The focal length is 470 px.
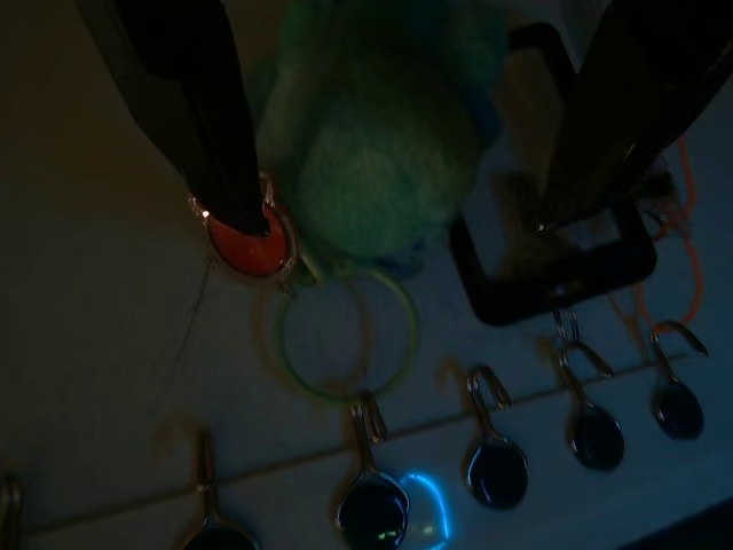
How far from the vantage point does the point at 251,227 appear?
9.5 centimetres

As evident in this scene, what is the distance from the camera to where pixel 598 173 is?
8.5cm

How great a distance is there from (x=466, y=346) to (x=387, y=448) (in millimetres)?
41

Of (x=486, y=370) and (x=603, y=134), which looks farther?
(x=486, y=370)

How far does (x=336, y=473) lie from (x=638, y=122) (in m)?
0.115

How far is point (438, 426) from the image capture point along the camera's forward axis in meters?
0.145

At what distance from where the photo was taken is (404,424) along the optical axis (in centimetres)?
14.3

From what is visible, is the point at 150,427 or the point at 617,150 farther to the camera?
the point at 150,427

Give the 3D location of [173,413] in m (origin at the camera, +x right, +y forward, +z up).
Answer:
(-0.055, 0.132, -0.041)

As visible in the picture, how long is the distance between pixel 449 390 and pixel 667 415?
0.081 m

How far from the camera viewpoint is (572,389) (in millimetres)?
158

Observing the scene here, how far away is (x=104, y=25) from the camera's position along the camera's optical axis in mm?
59

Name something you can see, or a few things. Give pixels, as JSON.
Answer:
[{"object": "pale green ring", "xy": [345, 332]}, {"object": "small red tag", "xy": [247, 243]}]

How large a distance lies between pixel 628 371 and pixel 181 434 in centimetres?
14.9

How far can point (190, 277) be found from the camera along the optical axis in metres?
0.140

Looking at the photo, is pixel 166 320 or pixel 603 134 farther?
pixel 166 320

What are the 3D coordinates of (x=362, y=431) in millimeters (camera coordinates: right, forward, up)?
(-1, 139, -48)

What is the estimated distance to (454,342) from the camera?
152mm
